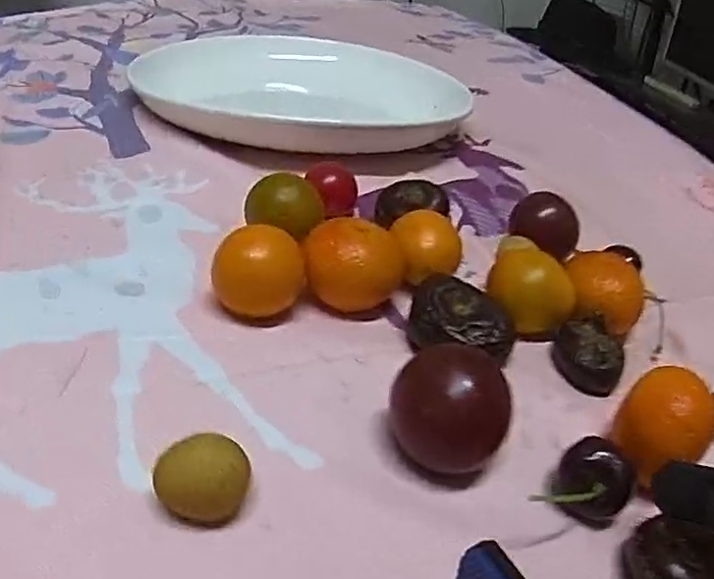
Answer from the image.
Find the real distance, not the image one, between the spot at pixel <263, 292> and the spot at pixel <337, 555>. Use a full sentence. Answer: The straight-line distance between the spot at pixel <263, 292> and the spot at pixel <337, 555> is 107mm.
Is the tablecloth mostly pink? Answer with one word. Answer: Yes
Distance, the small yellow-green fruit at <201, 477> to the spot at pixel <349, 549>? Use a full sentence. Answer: The distance separating the small yellow-green fruit at <201, 477> and the spot at pixel <349, 549> is roughly 49mm.
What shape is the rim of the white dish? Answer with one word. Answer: Oval
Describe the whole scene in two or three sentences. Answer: A group of small round fruits in orange, yellow-green, red and dark purple, along with some dark wrinkled ones, is spread over a patterned cloth on a table. An empty white dish sits behind them, and the cloth is printed with a pale deer and a purple tree. Dark objects can be seen in the background at the upper right, and parts of dark and blue objects poke in at the lower edge.
